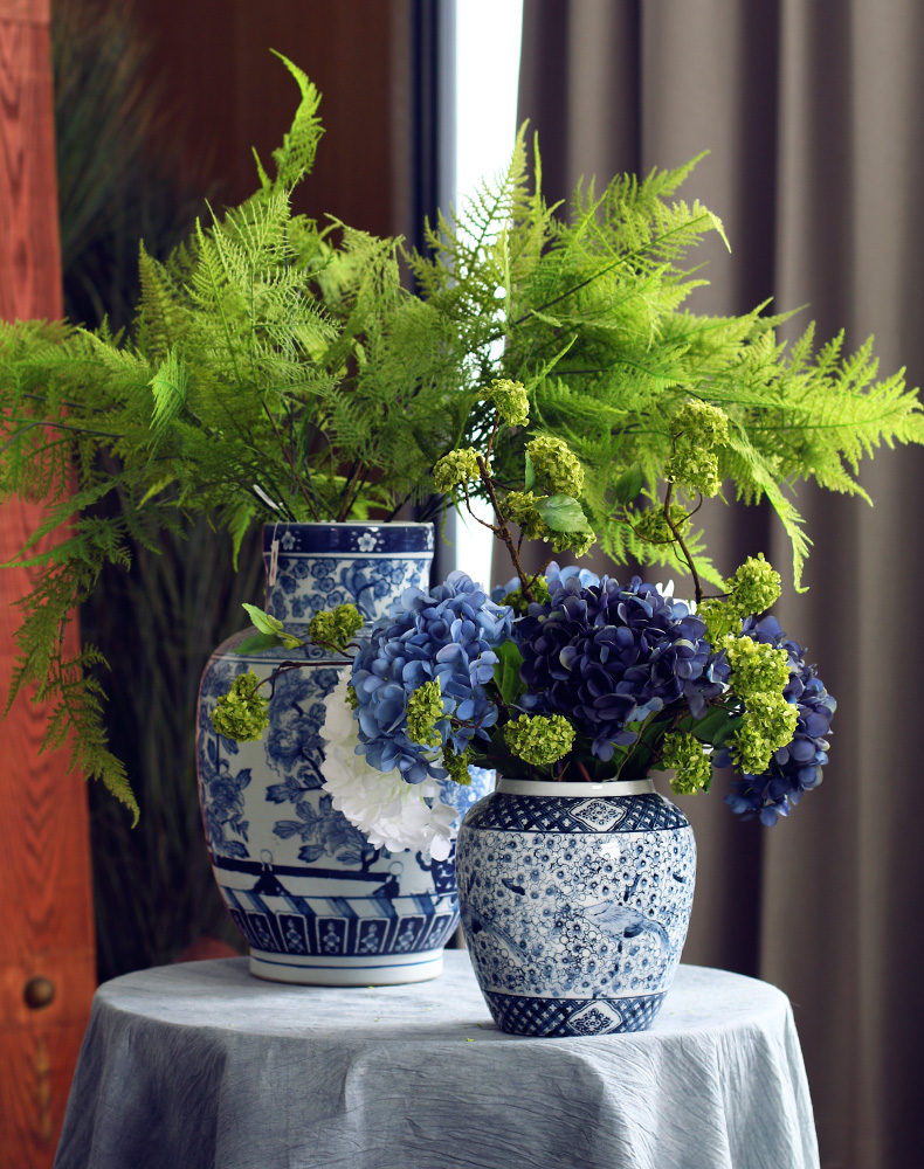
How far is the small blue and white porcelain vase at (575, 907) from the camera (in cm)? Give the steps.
Edge pixels: (575, 783), (575, 1036)
Actual size ~ 20.3 cm
Size in the image = 1036 - 783 = 253 px
Focal length ~ 3580 px
Depth = focal length * actual size / size in the image = 3580 * 20.3 / 253 = 287.2 cm
